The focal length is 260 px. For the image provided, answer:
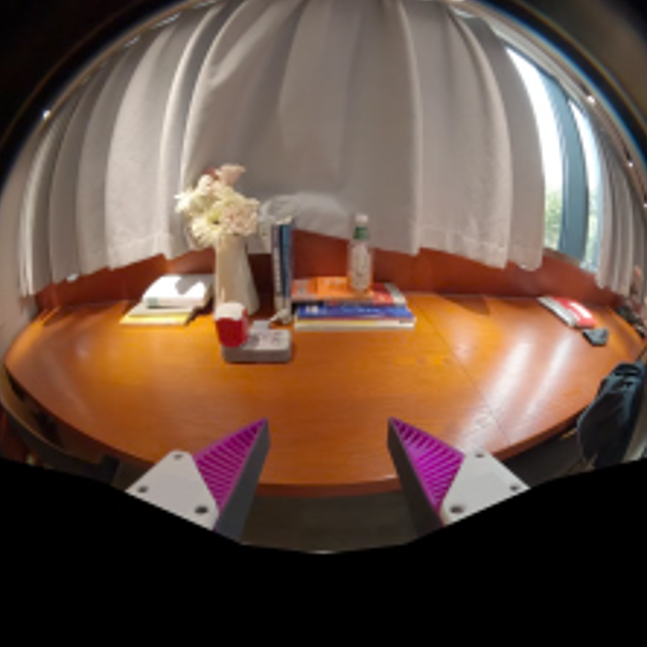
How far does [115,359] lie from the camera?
0.471 m

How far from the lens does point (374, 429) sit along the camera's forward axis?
350mm

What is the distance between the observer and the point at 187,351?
51.9 centimetres

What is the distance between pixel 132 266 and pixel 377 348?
896mm

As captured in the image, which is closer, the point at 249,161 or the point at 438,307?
the point at 249,161

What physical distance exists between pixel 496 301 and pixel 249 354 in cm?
83.4

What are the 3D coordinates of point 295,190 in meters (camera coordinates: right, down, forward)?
(-0.080, -0.384, 0.666)

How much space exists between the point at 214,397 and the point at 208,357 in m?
0.129

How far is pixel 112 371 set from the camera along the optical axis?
432 millimetres

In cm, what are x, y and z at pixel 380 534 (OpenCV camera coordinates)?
(22.8, 85.0, 72.9)

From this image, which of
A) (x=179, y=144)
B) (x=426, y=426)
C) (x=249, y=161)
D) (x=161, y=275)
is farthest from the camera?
(x=161, y=275)

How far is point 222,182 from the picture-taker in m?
0.522

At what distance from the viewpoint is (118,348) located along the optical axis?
514 mm

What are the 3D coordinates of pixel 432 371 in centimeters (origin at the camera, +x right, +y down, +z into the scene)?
(21.4, 9.4, 46.1)

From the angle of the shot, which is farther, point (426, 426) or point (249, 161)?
point (249, 161)

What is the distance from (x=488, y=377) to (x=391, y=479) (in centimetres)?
30.5

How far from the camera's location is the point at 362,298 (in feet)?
2.129

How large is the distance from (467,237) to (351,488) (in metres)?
0.694

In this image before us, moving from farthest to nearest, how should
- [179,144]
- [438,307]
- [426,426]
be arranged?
1. [438,307]
2. [179,144]
3. [426,426]

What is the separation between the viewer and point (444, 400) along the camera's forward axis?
1.285 feet

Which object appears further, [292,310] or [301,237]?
[301,237]

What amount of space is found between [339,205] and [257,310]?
0.378 metres

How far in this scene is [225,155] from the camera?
1.795 feet
